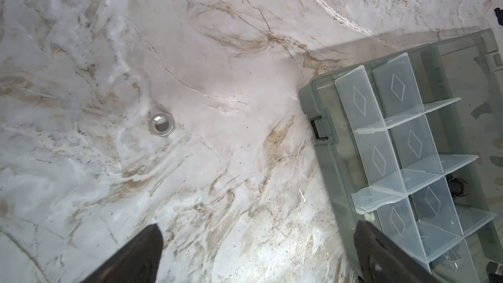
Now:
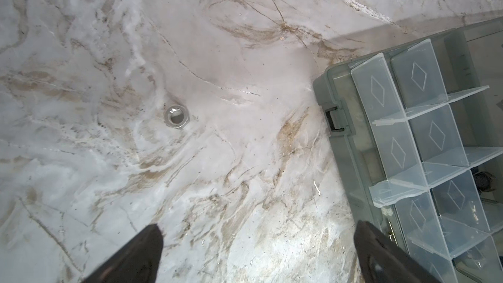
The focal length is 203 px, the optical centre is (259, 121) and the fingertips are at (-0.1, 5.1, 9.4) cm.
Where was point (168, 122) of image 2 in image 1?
[152, 130]
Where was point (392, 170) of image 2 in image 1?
[373, 177]
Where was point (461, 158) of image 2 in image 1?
[437, 165]
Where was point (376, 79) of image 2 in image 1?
[358, 89]
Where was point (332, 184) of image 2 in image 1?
[317, 191]
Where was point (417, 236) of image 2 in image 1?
[397, 241]
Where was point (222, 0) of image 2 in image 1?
[210, 9]
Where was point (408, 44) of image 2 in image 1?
[387, 57]
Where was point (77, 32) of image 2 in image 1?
[58, 36]
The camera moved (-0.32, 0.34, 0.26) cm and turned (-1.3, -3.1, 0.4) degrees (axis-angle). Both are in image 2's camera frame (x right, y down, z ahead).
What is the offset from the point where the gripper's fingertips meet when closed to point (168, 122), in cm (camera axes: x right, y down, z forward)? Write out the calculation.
Match in image 1: (152, 130)
Lens distortion: small
Corrected for the turn = (152, 130) rotated by (1.3, 3.1, -0.4) degrees = (166, 126)
Shift in y = 126 - 122 = 4 px, too small to triangulate
Depth by eye ≈ 22.4 cm
Right of the camera = (x - centre x) * depth / focal length = (168 - 259) * 22.4 / 203 = -10.0 cm
Down from the camera = (y - centre y) * depth / focal length = (122 - 121) * 22.4 / 203 = 0.1 cm
From the fingertips = (right, down, depth) - fingertips = (-10.0, 0.1, 22.4) - (-0.1, 5.1, 9.4) = (-9.9, -5.0, 13.0) cm
Between the fingers? no
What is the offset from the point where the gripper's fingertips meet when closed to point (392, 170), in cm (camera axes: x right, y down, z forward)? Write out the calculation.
Match in image 1: (373, 177)
Lens distortion: small
Corrected for the turn = (373, 177) rotated by (1.3, 3.1, -0.4) degrees = (388, 173)
Shift in x = 388 - 392 = -4 px, too small to triangulate
Depth by eye ≈ 25.4 cm
Right of the camera ≈ 16.6 cm
Down from the camera ≈ 5.7 cm
From the fingertips = (right, down, depth) - fingertips = (16.6, 5.7, 25.4) - (-0.1, 5.1, 9.4) = (16.7, 0.6, 16.0) cm
Between the fingers? no
